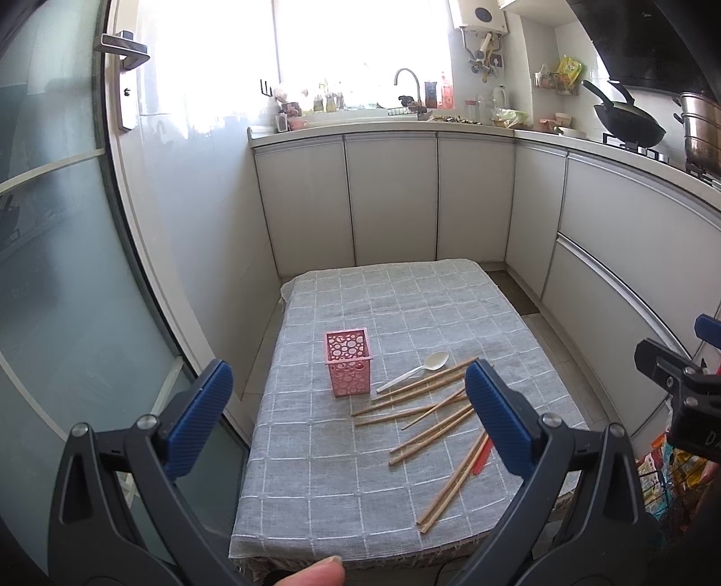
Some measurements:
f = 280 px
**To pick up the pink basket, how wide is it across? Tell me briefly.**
6.6 cm or so.

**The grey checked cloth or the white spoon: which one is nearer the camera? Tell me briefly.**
It's the grey checked cloth.

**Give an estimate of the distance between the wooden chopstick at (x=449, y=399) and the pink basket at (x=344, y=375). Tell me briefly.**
Around 19.5 cm, point to point.

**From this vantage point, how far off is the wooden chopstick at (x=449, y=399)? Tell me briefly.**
Somewhere near 43.5 cm.

